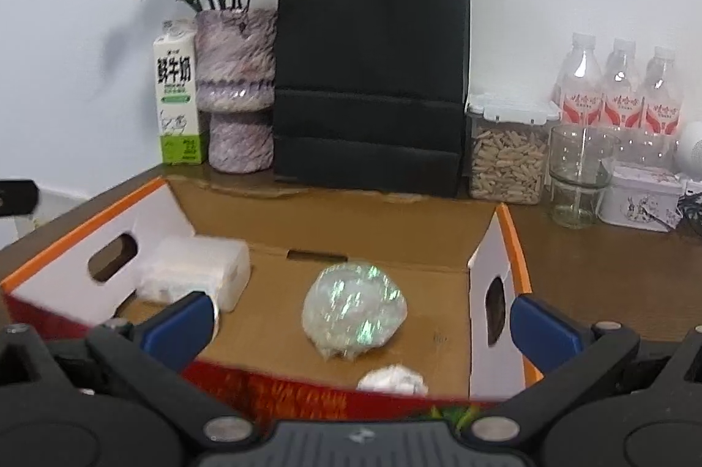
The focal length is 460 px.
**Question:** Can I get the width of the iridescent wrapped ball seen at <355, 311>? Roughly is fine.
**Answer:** 66 mm, roughly.

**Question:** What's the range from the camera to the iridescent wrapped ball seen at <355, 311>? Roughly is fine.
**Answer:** Looks like 276 mm.

